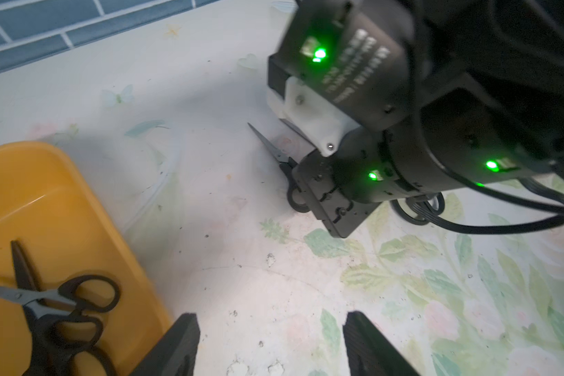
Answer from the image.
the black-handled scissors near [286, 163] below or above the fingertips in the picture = above
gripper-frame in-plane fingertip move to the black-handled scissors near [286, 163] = right 1.8 cm, then down 2.3 cm
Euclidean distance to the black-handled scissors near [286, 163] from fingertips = 20.8 cm
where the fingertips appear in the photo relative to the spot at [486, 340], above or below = above
